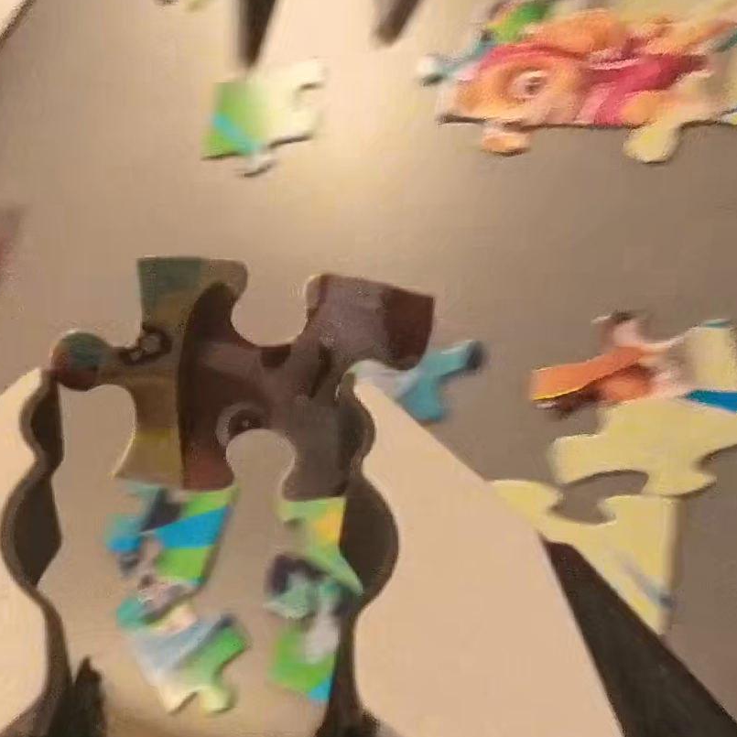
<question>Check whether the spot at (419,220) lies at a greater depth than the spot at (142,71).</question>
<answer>no</answer>
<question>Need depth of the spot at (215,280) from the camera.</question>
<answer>13.8 centimeters</answer>
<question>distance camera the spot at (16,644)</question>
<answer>6.9 centimeters</answer>
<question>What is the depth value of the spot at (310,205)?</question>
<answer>35.3 centimeters</answer>
